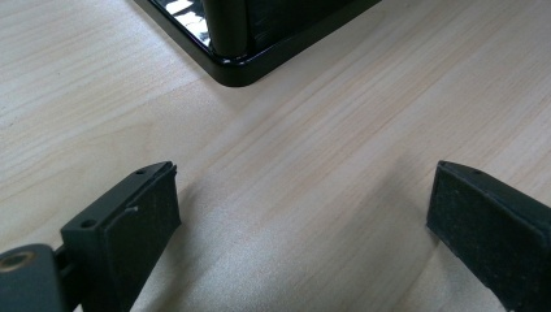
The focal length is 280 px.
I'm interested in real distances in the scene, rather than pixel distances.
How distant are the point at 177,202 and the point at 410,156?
8.9 centimetres

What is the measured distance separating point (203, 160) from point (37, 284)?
67 millimetres

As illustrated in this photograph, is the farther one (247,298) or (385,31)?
(385,31)

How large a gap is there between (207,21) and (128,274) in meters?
0.09

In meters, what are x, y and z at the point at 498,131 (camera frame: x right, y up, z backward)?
(0.092, 0.010, -0.116)

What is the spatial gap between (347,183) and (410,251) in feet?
0.10

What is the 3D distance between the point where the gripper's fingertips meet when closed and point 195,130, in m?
0.05

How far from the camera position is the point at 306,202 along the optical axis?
0.10 metres

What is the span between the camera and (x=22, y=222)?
9.9cm

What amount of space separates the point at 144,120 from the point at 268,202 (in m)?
0.06

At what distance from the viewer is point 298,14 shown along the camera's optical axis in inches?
5.24

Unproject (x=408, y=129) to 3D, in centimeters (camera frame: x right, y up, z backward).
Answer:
(5.5, 1.1, -11.7)

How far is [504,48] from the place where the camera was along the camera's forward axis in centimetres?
13.8

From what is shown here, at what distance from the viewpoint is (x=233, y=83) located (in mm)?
125

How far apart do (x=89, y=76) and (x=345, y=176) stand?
123 mm

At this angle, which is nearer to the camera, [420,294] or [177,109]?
[420,294]

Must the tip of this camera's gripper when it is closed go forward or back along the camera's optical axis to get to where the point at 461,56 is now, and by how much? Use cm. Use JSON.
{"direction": "forward", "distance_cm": 2.2}

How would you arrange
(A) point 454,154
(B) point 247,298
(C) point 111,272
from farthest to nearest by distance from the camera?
1. (A) point 454,154
2. (B) point 247,298
3. (C) point 111,272

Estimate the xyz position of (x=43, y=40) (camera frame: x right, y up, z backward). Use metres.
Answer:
(-0.116, 0.057, -0.139)

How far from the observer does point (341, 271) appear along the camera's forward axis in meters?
0.09

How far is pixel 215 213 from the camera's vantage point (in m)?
0.10

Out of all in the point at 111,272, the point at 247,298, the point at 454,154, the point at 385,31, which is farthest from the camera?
the point at 385,31

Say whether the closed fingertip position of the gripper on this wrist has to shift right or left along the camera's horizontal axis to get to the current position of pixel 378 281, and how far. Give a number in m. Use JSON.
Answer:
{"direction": "right", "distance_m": 0.024}

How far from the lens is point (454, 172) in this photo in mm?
76

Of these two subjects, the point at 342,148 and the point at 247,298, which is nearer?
the point at 247,298

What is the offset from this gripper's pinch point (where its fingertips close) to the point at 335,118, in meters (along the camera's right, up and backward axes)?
(0.016, 0.023, -0.006)

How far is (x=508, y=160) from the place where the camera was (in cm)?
11.0
